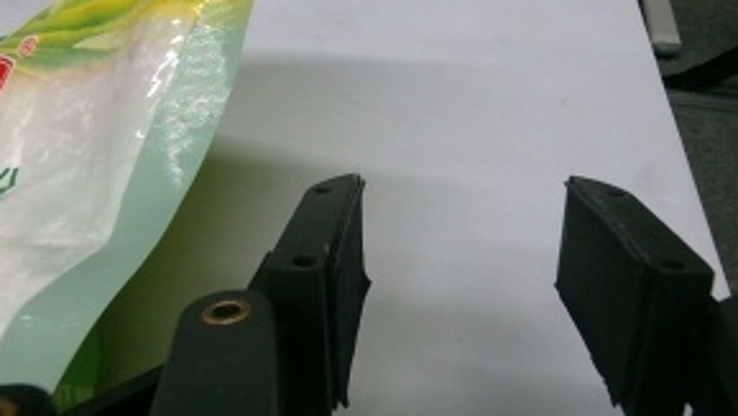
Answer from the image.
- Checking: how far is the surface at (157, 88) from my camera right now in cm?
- The camera is 9.6 centimetres from the surface at (157, 88).
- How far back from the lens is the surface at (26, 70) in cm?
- 12.2 centimetres, roughly.
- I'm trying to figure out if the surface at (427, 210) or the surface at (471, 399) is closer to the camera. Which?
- The closer one is the surface at (471, 399).
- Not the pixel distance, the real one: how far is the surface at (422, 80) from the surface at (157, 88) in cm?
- 11.7 centimetres or so.
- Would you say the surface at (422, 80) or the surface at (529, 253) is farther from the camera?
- The surface at (422, 80).
